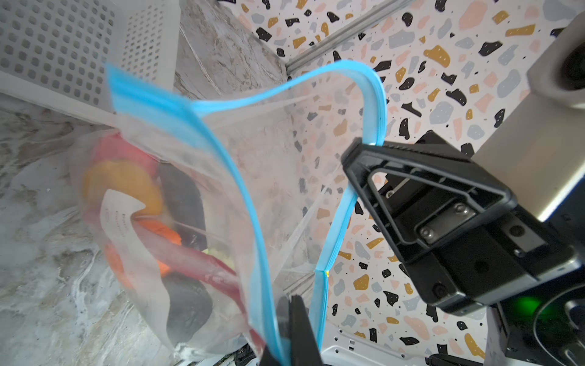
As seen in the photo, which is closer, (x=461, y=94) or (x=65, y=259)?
(x=65, y=259)

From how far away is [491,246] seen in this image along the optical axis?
0.114 meters

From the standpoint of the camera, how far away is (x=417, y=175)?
11.2cm

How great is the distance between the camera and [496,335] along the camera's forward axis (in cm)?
18.7

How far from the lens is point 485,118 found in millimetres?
536

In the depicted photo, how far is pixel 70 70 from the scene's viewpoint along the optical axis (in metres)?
0.272

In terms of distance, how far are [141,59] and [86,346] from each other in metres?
0.360

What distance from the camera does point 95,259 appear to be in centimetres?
26.9

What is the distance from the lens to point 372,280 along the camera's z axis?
680 mm

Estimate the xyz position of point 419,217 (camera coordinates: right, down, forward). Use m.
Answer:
(0.081, 0.014, 0.127)

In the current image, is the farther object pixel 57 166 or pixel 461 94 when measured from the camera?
pixel 461 94

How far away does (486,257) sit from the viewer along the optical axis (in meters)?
0.114

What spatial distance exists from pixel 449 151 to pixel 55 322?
1.366 ft

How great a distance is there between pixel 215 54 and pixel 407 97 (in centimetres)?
55.2

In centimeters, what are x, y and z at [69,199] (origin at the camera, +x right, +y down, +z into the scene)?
(-27.4, 0.8, 25.7)

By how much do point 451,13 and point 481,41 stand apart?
0.106 m

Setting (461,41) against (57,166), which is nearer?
(57,166)
